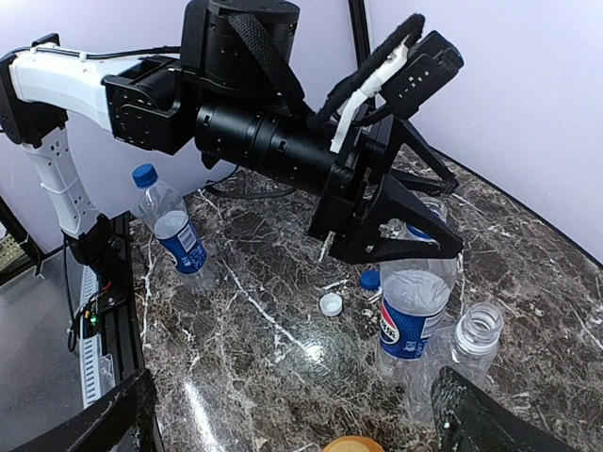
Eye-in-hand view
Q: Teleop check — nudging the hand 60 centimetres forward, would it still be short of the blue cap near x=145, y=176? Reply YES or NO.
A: NO
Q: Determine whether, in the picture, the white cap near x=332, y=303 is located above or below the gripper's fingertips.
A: above
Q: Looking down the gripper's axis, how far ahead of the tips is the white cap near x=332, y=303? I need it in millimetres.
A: 292 millimetres
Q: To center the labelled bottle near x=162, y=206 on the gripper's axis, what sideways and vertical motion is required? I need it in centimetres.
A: 16.7 centimetres left, 5.7 centimetres down
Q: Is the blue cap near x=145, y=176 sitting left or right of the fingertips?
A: left
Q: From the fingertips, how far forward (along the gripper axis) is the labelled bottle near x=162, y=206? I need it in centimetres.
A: 30.0 centimetres
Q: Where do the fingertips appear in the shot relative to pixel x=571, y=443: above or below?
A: above
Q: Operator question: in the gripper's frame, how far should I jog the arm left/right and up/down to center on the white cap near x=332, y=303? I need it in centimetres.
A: 5.4 centimetres right, 20.1 centimetres down
